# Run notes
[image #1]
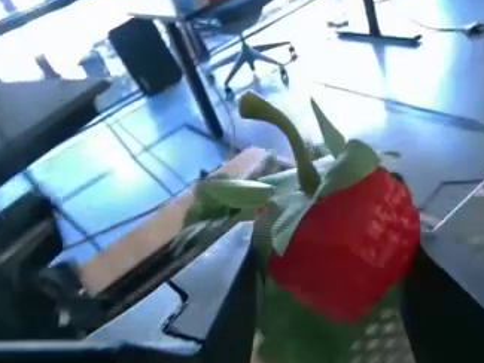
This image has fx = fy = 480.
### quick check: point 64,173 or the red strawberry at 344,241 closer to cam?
For point 64,173 versus the red strawberry at 344,241, closer to the camera is the red strawberry at 344,241.

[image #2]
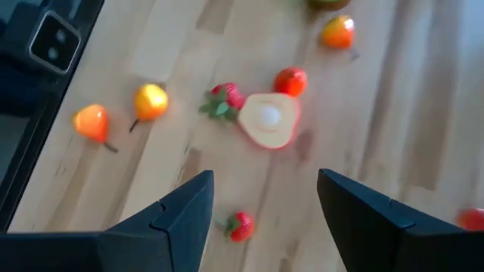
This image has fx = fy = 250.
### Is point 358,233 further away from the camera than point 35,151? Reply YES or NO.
NO

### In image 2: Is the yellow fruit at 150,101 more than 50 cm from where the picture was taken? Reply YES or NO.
NO

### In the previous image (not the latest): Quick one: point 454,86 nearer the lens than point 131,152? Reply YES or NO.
YES

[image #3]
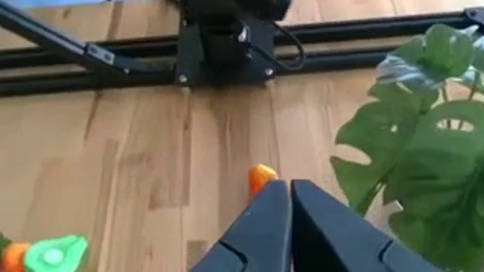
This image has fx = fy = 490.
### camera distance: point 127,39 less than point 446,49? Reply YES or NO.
NO

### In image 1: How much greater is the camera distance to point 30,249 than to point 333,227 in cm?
Seen from the camera, point 30,249 lies further off than point 333,227 by about 29 cm.

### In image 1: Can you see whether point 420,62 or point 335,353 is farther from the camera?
Seen from the camera, of point 420,62 and point 335,353 the further one is point 420,62.

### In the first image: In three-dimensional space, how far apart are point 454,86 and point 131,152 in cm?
distance from point 454,86 to point 131,152 is roughly 190 cm

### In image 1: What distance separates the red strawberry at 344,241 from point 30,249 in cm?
The estimated distance from point 30,249 to the red strawberry at 344,241 is 34 cm.

